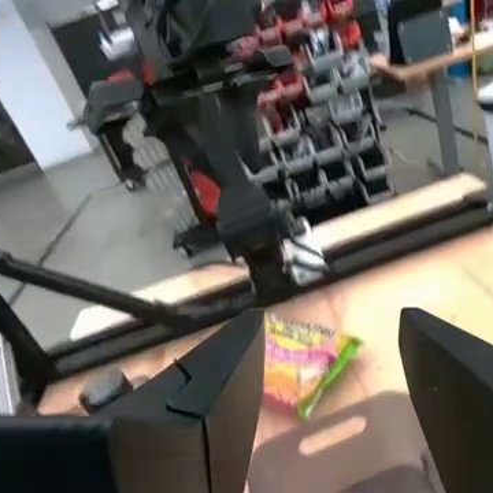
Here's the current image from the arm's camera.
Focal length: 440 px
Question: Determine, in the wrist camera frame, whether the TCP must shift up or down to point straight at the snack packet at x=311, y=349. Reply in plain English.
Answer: As shown by the wrist cam, the gripper reaches the snack packet at x=311, y=349 in aim by moving down.

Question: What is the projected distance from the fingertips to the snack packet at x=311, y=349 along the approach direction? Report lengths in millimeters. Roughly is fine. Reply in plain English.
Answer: Projected onto the approach axis, the distance from the fingertips to the snack packet at x=311, y=349 comes to 319 millimetres.

